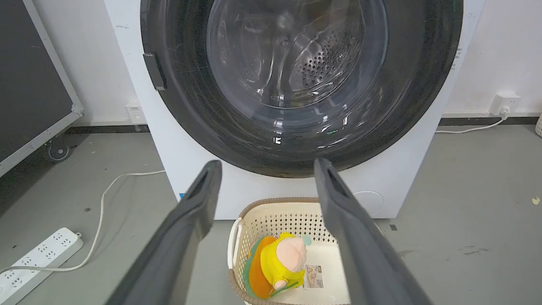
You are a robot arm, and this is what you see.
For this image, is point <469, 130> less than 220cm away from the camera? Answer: Yes
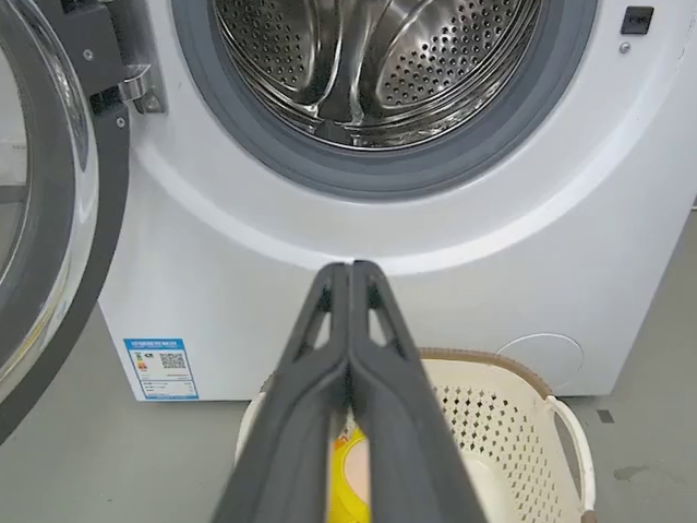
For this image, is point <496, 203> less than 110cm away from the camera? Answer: Yes
